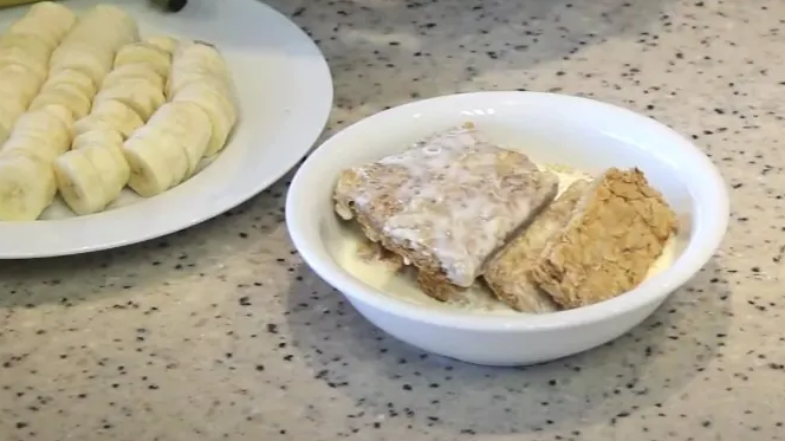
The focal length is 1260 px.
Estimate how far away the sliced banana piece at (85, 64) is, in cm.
86.3
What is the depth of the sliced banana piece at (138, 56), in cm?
86.6
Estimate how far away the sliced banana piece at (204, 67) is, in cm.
85.6
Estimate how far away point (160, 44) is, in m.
0.892
